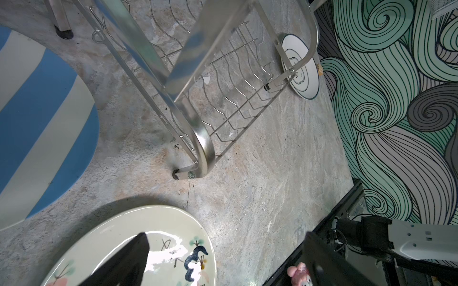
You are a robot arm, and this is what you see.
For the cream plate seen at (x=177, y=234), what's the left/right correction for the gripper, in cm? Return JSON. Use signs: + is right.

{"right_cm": -6.9}

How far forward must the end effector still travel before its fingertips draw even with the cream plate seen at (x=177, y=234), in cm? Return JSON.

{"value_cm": 9.5}

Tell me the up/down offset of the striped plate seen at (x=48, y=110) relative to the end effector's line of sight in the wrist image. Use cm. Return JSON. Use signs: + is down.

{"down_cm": -4.0}

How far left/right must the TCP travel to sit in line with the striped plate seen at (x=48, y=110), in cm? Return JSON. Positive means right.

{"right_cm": -20.1}

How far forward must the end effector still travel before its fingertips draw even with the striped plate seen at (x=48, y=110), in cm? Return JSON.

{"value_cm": 12.3}

